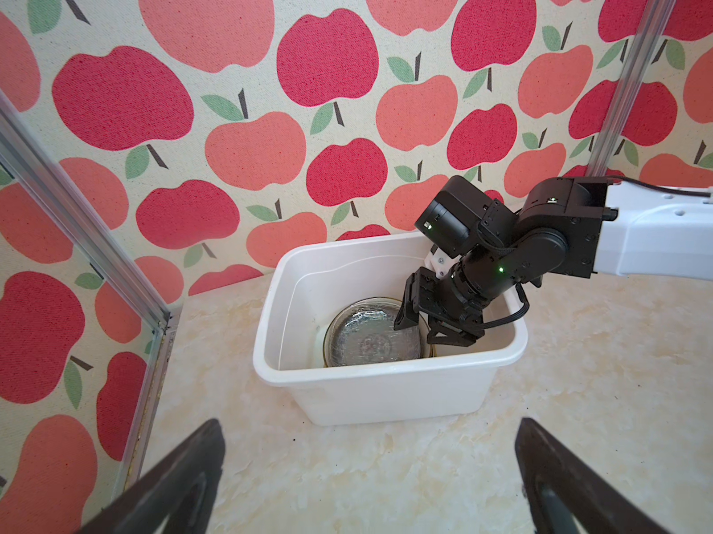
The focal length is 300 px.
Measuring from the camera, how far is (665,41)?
611 mm

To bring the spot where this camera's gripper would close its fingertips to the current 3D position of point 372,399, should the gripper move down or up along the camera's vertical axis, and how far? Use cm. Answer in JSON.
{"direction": "down", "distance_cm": 11.4}

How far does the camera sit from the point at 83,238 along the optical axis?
1.864ft

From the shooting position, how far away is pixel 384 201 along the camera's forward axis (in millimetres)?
732

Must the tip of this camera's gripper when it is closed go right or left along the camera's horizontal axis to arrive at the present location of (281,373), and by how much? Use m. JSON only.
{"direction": "left", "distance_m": 0.088}

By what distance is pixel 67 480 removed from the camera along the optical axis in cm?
43.6

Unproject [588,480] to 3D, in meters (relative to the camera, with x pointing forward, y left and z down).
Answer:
(0.065, -0.052, 0.045)

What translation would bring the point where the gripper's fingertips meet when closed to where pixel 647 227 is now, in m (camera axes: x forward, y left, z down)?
(0.112, -0.209, -0.076)

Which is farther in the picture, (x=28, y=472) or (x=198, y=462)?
(x=28, y=472)

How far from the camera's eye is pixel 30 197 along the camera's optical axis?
1.631ft

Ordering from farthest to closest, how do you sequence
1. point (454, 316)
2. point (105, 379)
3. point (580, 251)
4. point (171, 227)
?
1. point (171, 227)
2. point (105, 379)
3. point (454, 316)
4. point (580, 251)

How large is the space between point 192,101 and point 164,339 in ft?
1.53

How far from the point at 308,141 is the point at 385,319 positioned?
0.37m

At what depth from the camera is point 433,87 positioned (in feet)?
2.01

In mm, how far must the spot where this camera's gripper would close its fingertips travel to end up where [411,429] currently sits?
411

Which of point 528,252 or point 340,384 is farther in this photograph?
point 340,384

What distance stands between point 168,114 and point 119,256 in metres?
0.29

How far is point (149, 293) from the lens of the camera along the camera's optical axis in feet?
2.28

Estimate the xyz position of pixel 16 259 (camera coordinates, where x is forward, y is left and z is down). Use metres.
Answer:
(0.449, 0.484, -0.010)

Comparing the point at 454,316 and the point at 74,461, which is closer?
the point at 454,316

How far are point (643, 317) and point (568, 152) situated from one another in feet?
1.54

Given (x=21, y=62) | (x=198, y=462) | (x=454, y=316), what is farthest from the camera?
(x=21, y=62)

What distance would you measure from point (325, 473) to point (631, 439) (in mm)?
427

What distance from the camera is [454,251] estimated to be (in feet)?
1.02

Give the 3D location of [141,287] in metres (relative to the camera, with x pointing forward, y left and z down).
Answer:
(0.673, 0.466, 0.041)

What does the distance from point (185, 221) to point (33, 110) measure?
251 mm

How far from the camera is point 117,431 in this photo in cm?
54.5
